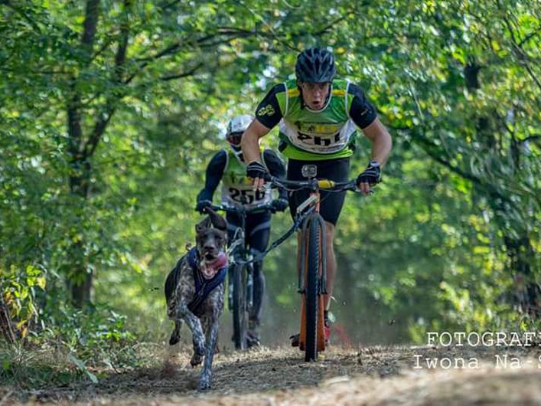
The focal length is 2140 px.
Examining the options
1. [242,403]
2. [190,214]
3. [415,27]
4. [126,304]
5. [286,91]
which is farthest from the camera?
[126,304]

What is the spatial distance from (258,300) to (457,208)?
92.7 ft

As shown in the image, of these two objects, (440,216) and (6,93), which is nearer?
(6,93)

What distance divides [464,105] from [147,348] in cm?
1018

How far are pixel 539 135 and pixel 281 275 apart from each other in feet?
164

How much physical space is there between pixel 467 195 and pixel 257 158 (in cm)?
1982

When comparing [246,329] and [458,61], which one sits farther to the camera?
[458,61]

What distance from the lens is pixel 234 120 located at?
66.5 ft

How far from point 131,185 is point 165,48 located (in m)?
8.57

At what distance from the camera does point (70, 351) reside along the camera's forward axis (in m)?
16.5

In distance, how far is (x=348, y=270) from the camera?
7768 centimetres

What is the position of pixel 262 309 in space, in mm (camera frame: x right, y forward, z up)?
(-76, 21360, -1055)

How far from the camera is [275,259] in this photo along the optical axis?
73875 mm

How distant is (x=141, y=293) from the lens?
147ft

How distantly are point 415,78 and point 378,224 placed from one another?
43.2m

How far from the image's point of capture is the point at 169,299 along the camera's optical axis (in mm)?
16597

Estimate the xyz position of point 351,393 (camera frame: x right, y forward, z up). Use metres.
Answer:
(0.43, 11.40, -1.01)

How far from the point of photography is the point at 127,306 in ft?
166

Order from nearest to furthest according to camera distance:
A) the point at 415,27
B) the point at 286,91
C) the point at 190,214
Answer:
the point at 286,91
the point at 415,27
the point at 190,214

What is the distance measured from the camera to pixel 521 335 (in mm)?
17710

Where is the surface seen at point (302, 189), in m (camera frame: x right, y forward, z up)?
(0.25, 16.50, 0.10)

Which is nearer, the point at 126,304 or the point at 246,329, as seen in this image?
the point at 246,329

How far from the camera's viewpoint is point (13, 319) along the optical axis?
62.7 ft
